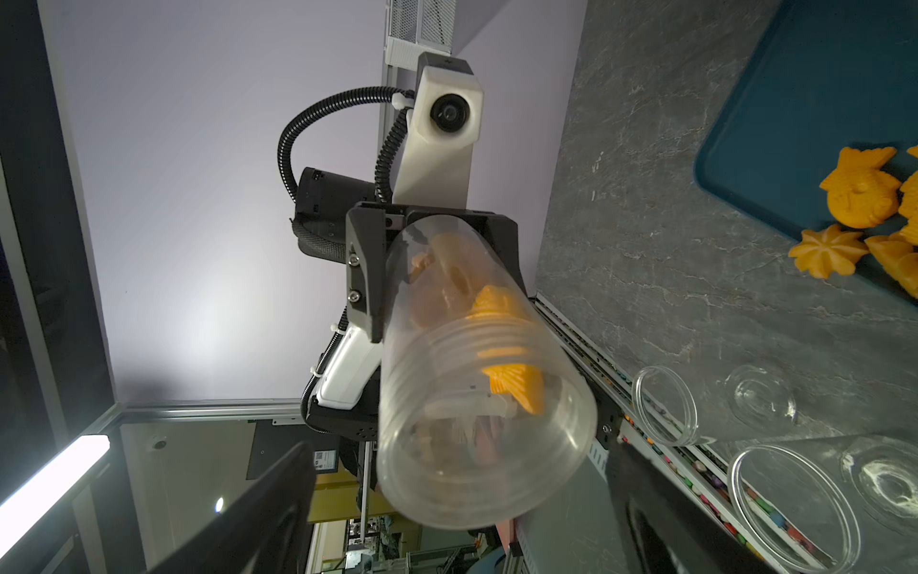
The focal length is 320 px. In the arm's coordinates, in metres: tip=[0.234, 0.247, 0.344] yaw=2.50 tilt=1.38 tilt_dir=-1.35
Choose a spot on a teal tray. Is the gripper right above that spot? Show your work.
Teal tray: at (775, 114)
Spot straight below the gripper: (463, 462)
Error right in the image: about -0.086 m, ignoring height (the point only appears right of the landing spot because of the viewpoint)
Error up in the image: about 0.248 m
Image right, in the arm's axes = (cos(yaw), sin(yaw)) = (cos(2.50), sin(2.50)) = (-0.801, 0.598)
Image up, in the arm's axes = (-sin(yaw), cos(yaw)) = (-0.598, -0.801)
Move = error right * image right + error up * image up = -0.086 * (-0.801, 0.598) + 0.248 * (-0.598, -0.801) = (-0.079, -0.250) m
New position = tip + move = (0.234, 0.247) + (-0.079, -0.250) = (0.155, -0.003) m
Length of the move = sqrt((-0.079)^2 + (-0.250)^2) = 0.262 m
Lined up (within 0.02 m)? 0.262 >= 0.02, so no
